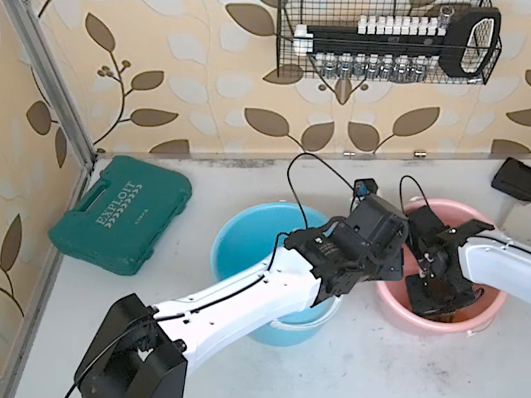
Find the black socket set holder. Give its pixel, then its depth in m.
(459, 42), 0.846 m
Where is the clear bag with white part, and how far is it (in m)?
(523, 221), 1.074 m
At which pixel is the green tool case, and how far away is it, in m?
(119, 219), 1.044 m
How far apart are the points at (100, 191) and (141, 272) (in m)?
0.216
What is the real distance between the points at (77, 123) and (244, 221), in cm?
54.1
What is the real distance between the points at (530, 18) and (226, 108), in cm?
63.1
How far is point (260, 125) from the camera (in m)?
1.203
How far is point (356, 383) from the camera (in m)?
0.899
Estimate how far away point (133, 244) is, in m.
1.027
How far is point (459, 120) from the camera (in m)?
1.187
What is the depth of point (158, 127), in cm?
120.7
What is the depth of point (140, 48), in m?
1.046
